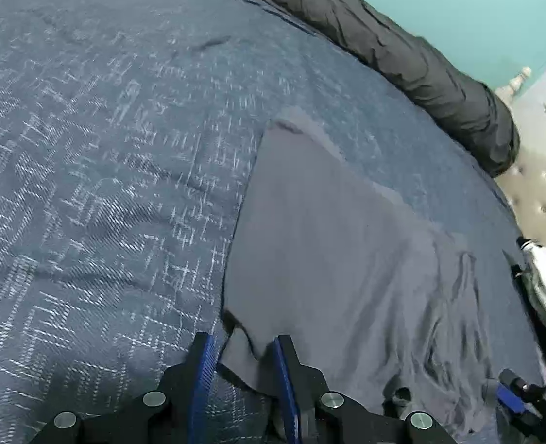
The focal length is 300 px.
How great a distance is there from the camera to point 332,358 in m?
0.153

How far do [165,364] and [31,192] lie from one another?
0.104 meters

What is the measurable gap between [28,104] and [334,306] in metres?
0.229

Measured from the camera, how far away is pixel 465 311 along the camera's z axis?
292mm

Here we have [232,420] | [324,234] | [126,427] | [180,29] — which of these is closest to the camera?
[126,427]

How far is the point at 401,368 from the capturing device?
0.567 feet

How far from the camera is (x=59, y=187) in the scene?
4.73 inches

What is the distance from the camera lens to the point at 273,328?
0.144m

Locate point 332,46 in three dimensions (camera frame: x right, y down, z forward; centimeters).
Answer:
(16.9, -47.9, 70.5)

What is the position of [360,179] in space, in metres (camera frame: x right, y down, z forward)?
(0.084, -0.042, 0.279)

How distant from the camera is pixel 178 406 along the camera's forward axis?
0.225 feet

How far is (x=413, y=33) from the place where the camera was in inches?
36.37

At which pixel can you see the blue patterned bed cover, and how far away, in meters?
(46, 173), 0.119 meters

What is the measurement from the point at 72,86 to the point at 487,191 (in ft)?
3.561

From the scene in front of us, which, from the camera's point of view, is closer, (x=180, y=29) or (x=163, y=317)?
(x=163, y=317)

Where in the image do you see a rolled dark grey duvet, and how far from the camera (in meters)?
(361, 28), 0.718 meters

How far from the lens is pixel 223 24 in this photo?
0.366 metres

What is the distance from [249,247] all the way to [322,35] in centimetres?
79.6

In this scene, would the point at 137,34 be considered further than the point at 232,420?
Yes
